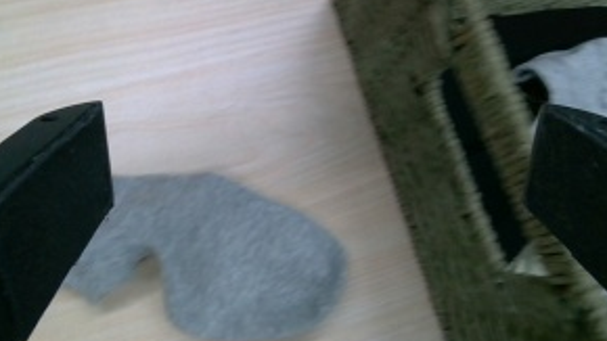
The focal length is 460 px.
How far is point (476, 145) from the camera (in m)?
0.231
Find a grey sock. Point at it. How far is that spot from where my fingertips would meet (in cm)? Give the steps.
Where the fingertips would meet: at (329, 129), depth ~ 11.2 cm
Grey sock: at (254, 262), depth ~ 23.3 cm
Ahead = object depth - fingertip depth = 23.3 - 11.2 = 12.1 cm
Right of the fingertips ~ -2.8 cm
Down from the fingertips ~ 7.1 cm
Straight-line distance = sqrt(ahead**2 + right**2 + down**2) = sqrt(12.1**2 + (-2.8)**2 + 7.1**2) = 14.3 cm
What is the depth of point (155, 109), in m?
0.252
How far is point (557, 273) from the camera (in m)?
0.139
